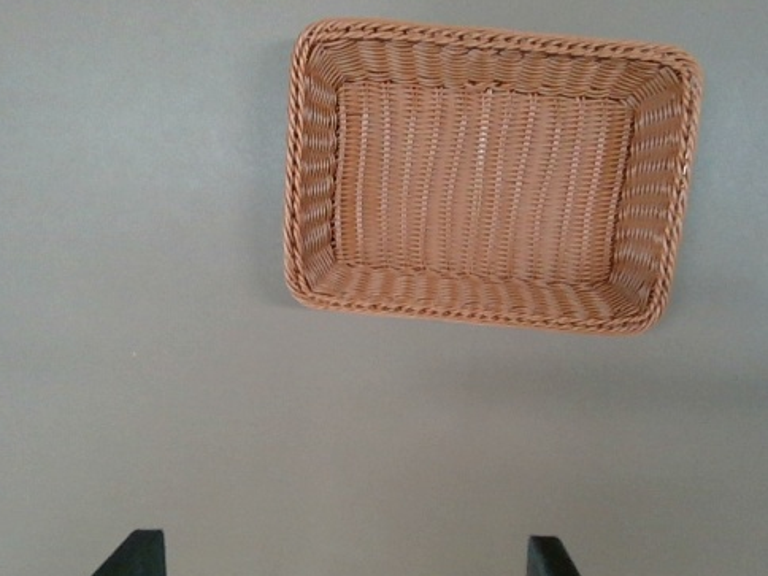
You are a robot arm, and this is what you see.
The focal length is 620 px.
The brown basket width? Tell me briefly. Roughly 24.3 centimeters.
how big is the brown basket lengthwise
Tell me briefly. Roughly 34.4 centimeters.
how far away is the brown basket from the camera in this shot
Tell me briefly. Depth: 58.5 centimeters.
